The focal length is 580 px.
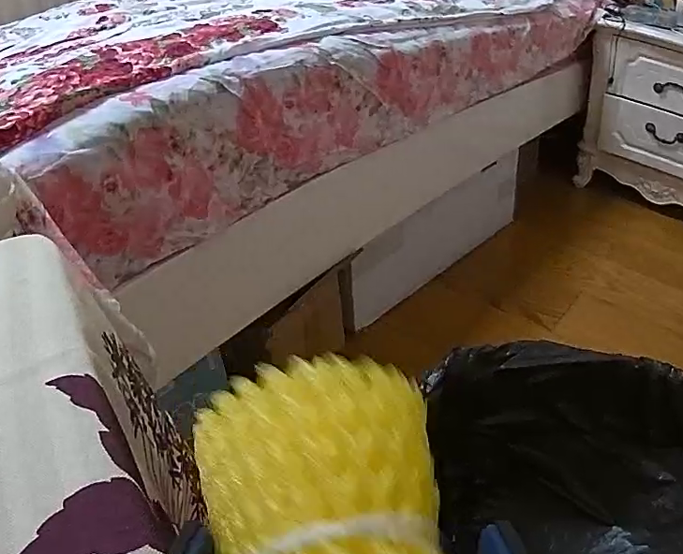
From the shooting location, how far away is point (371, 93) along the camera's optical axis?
85.4 cm

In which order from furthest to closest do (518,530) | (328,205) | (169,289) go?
(328,205) > (169,289) > (518,530)

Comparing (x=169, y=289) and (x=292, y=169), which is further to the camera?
(x=292, y=169)

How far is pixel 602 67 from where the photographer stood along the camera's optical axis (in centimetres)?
147.0

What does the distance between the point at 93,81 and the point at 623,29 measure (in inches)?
53.90

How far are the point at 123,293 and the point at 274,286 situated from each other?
0.26 meters

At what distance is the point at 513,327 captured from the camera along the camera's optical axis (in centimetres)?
117.0

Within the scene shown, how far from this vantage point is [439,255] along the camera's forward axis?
1.29m

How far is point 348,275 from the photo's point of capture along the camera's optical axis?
1.06 m

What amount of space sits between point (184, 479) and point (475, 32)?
974mm

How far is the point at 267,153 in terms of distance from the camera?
74.0 cm

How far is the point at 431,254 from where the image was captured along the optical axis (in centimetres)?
126.1

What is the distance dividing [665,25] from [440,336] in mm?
1168

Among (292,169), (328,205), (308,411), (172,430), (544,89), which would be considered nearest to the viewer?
(308,411)

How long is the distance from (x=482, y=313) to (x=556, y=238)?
405 mm

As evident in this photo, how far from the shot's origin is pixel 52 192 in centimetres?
52.4

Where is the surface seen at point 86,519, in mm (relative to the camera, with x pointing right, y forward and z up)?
(-74, 143, -66)

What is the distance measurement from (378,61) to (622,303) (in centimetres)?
79.2

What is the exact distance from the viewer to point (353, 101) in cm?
82.9

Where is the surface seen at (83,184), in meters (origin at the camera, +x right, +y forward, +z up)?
(-0.260, 0.548, 0.103)

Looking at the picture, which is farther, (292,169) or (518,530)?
(292,169)

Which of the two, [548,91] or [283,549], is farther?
[548,91]

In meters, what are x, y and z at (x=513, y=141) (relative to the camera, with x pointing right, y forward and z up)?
(0.404, 1.322, 0.335)
